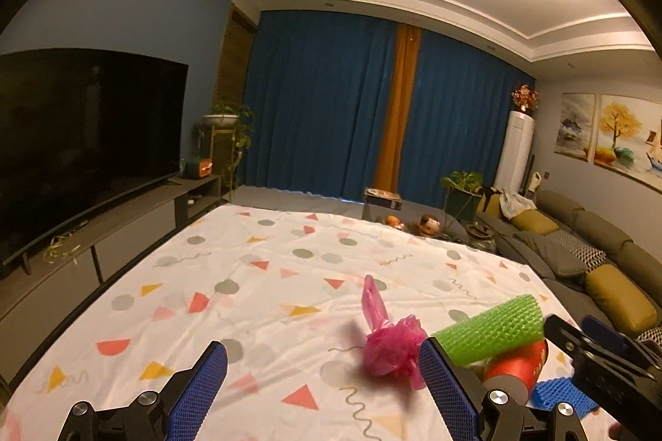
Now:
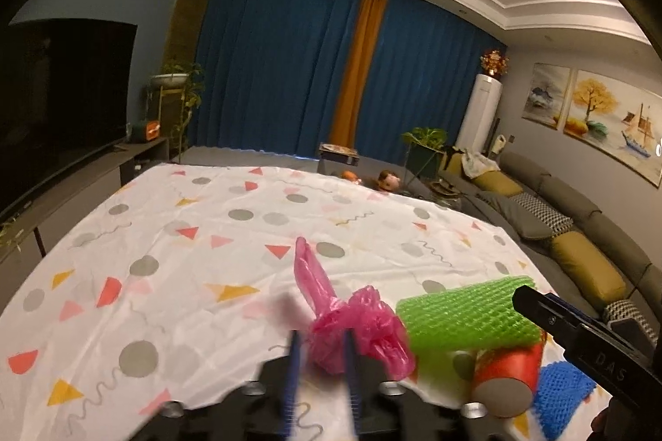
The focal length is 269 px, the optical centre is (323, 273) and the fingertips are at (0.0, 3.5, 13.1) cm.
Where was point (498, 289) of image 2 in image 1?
[508, 309]
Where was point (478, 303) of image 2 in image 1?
[491, 321]
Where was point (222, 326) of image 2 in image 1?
[293, 333]
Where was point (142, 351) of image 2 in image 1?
[231, 346]
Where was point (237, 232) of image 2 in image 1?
[301, 267]
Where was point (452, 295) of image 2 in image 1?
[472, 319]
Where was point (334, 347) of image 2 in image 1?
[380, 353]
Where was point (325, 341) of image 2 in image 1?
[374, 348]
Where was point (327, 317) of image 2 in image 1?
[378, 332]
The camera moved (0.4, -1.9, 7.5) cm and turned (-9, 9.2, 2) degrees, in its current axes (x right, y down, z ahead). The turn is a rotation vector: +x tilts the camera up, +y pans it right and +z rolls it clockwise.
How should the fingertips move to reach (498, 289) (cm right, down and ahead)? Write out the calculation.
Same point in image 1: (508, 309)
Lens distortion: too large to triangulate
Depth ≈ 17.1 cm
Right of the camera ≈ 13.2 cm
Down from the camera ≈ 1.2 cm
From the fingertips = (right, down, depth) - fingertips = (13.2, 1.2, 17.1) - (0.0, 3.5, 13.1) = (13.2, -2.3, 4.0) cm
Between the fingers? no
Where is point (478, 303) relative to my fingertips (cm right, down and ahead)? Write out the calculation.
Same point in image 1: (491, 321)
Lens distortion: too large to triangulate
Depth ≈ 17.1 cm
Right of the camera ≈ 11.3 cm
Down from the camera ≈ 2.2 cm
From the fingertips = (right, down, depth) - fingertips = (11.3, 2.2, 17.1) - (0.0, 3.5, 13.1) = (11.3, -1.3, 4.0) cm
Between the fingers? no
